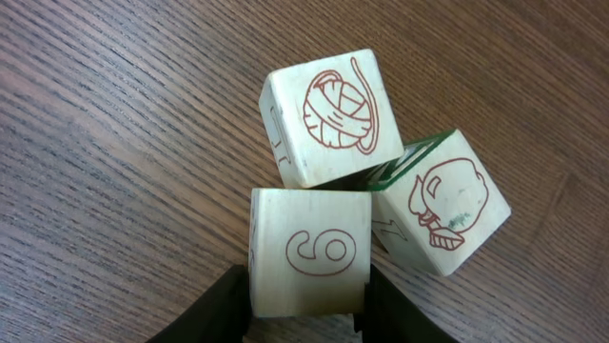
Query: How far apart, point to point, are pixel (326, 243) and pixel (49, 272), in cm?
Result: That's roughly 8.0 centimetres.
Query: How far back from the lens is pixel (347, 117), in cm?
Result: 7.8 centimetres.
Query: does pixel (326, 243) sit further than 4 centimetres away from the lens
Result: yes
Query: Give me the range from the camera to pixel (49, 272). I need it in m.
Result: Pixel (49, 272) sits about 0.087 metres away.
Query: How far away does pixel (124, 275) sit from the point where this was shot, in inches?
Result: I'd say 3.6 inches.
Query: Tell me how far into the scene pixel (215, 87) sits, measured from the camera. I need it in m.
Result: It's about 0.100 metres away.
